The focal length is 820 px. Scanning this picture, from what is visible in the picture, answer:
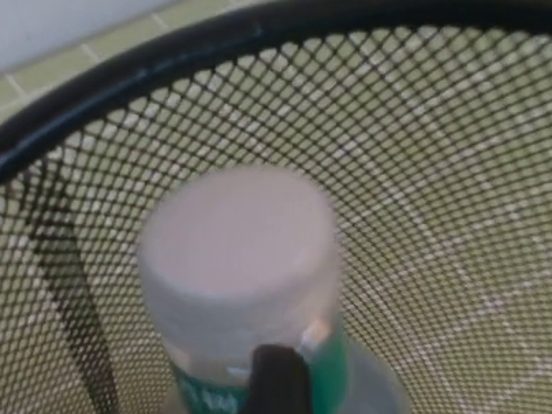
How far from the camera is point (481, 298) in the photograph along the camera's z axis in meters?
0.419

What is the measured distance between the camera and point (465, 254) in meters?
0.430

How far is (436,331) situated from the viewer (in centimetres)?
40.7

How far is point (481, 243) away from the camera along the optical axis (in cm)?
43.5

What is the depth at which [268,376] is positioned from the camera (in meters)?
0.099

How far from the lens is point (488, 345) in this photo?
1.342 ft

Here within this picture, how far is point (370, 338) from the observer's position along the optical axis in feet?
1.326

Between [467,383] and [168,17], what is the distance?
273 mm

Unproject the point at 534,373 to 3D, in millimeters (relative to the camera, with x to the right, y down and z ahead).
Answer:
(124, 81, 407)

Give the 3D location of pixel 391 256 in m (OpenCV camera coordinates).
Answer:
(0.059, 0.025, 0.429)

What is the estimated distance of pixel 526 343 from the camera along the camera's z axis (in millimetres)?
413

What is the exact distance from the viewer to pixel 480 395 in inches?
15.64

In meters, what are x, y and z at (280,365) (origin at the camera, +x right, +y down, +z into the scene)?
(0.001, 0.020, 0.103)
